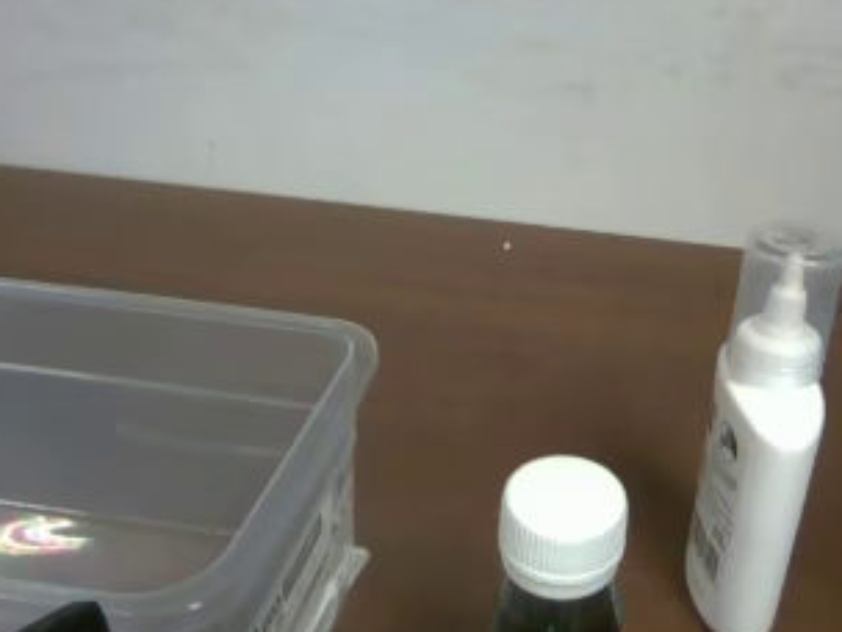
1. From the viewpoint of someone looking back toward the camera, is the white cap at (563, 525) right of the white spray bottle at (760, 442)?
yes
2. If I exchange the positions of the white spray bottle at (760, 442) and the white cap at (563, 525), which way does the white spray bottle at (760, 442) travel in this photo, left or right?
left
